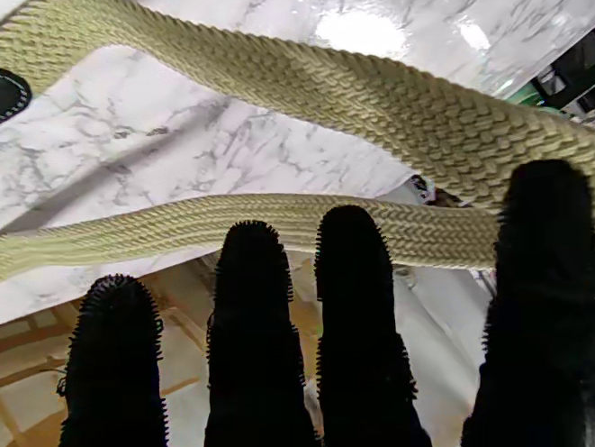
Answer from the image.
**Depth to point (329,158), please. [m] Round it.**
0.56

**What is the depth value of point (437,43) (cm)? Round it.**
42

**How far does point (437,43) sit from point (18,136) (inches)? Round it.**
13

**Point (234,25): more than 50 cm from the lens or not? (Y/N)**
N.

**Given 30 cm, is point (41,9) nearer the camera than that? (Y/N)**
Y.

